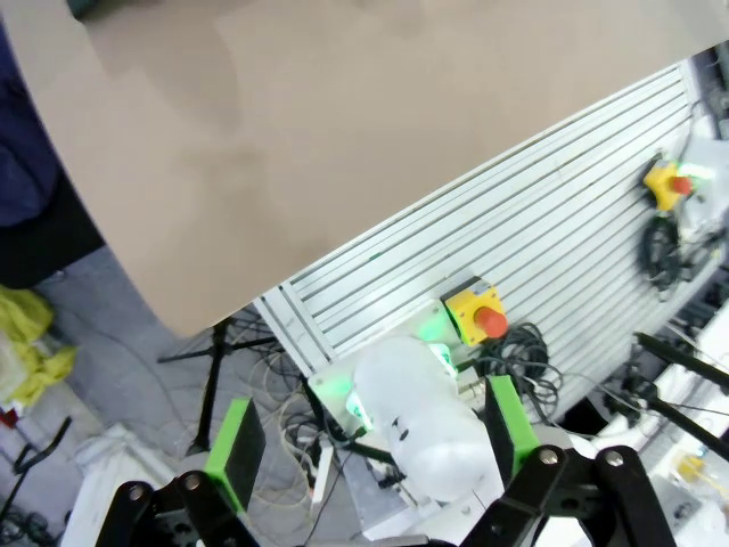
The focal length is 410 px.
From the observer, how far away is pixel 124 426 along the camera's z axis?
1.372 metres

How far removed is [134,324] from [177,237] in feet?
3.616

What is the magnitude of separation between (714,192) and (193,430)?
1.813m

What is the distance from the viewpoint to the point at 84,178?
1.124 ft

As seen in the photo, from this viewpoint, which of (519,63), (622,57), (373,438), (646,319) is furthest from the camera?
(646,319)

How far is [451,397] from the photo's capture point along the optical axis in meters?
0.505

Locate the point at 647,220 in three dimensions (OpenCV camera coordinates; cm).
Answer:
(59.1, -12.9, 73.0)

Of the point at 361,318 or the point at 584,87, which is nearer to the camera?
the point at 584,87

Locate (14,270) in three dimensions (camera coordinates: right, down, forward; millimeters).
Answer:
(-854, -27, 731)

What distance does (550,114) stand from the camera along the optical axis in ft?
1.492

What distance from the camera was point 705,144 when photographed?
64.1cm

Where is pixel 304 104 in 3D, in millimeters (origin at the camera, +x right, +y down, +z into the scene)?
(-64, -177, 384)

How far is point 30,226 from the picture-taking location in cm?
69.7

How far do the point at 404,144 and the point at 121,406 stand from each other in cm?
149.3

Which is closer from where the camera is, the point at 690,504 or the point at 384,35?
the point at 384,35

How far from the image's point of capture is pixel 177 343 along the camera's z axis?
1340 mm

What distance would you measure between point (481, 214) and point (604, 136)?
1.004 ft

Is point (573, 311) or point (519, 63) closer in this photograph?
point (519, 63)

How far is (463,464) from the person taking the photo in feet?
1.345

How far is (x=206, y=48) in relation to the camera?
34.0cm

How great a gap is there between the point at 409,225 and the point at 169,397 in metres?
1.240

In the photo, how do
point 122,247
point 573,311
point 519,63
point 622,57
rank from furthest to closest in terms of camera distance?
point 573,311
point 622,57
point 519,63
point 122,247

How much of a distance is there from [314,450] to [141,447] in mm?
718
